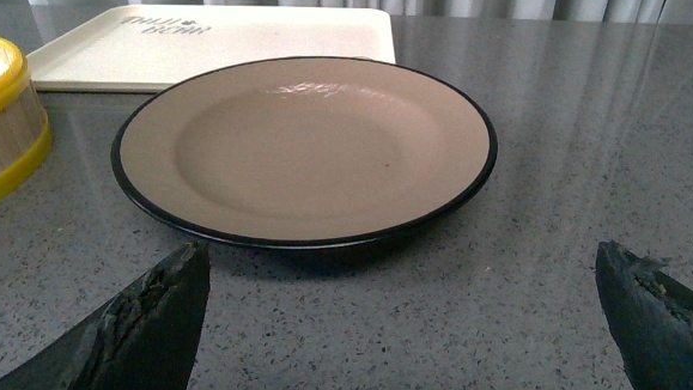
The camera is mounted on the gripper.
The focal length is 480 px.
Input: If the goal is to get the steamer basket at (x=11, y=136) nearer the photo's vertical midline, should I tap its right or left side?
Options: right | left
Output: left
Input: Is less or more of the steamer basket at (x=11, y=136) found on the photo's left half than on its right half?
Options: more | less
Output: more
